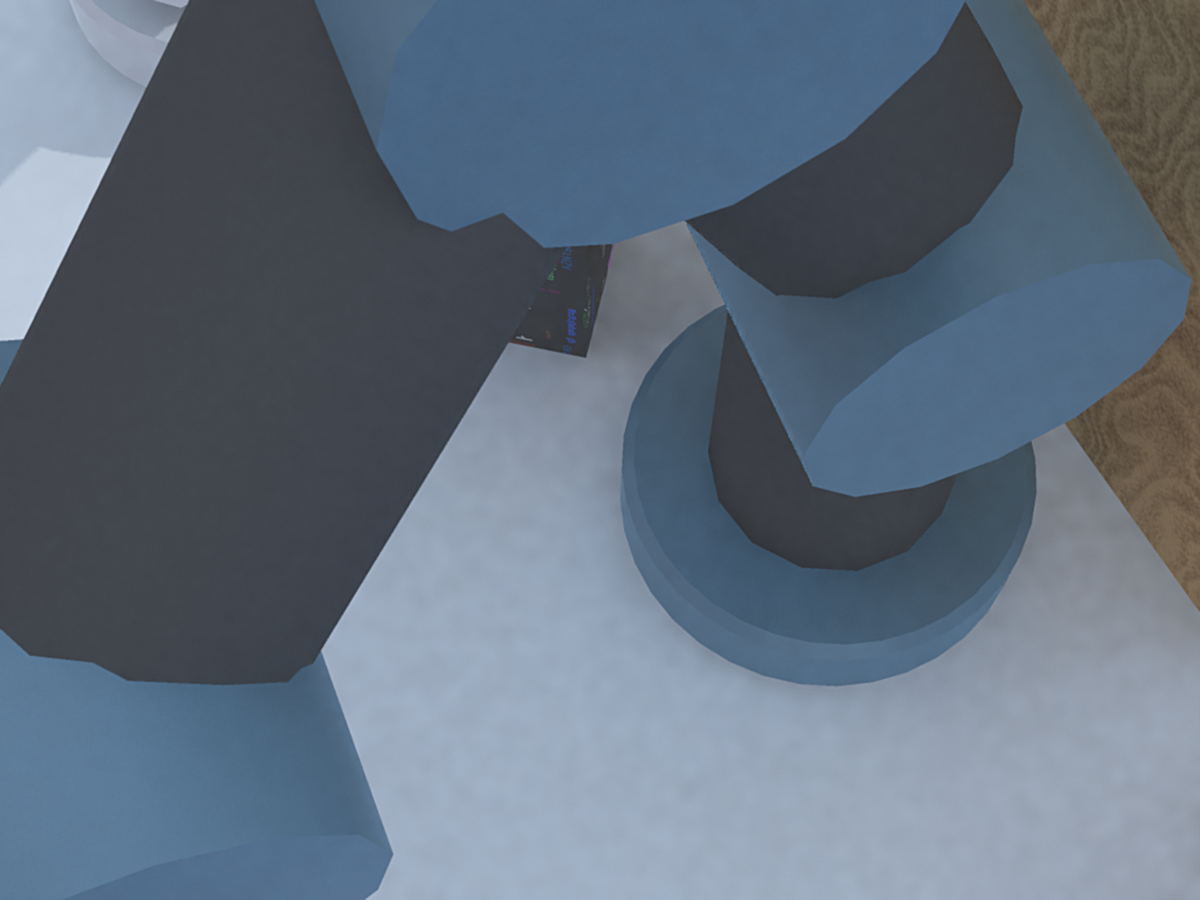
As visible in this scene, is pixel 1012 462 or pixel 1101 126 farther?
pixel 1012 462

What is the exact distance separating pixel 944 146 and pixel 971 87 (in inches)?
0.60

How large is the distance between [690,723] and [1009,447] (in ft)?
0.570

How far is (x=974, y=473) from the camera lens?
684 mm

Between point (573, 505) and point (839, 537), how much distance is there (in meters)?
0.113

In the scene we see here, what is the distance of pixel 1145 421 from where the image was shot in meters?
0.675

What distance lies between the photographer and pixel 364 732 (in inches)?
26.72

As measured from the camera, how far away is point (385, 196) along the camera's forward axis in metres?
0.342

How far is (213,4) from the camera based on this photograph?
1.149 ft

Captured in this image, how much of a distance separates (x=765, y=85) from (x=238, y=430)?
0.113 meters

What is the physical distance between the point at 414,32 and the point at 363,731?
417mm

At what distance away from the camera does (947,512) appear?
67.8cm

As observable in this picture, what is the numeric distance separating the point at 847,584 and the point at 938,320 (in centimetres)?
21.0

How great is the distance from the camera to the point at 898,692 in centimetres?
68.7

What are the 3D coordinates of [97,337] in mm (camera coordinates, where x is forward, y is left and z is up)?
(366, 92, 21)

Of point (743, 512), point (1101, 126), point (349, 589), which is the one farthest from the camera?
point (743, 512)

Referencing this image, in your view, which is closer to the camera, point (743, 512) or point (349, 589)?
point (349, 589)

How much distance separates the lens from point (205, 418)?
0.362m

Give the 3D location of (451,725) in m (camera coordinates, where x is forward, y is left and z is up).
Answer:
(0.680, 0.051, -0.094)

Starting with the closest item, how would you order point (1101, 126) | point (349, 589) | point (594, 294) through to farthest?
point (349, 589), point (1101, 126), point (594, 294)

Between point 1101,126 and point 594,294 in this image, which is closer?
point 1101,126

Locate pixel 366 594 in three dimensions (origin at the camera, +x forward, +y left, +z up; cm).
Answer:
(70.0, 8.2, -5.1)

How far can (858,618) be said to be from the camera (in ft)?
2.169
